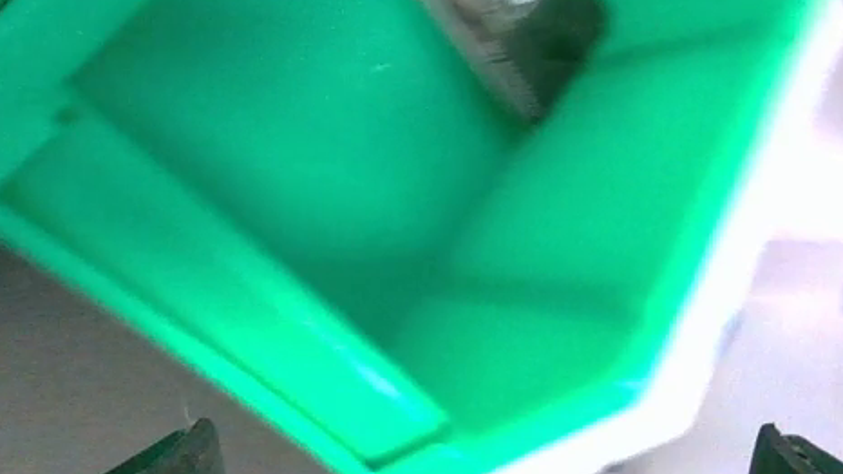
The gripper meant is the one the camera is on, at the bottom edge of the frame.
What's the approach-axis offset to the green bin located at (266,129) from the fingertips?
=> 8.9 cm.
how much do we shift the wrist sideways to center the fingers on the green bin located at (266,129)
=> Left: 5.3 cm.
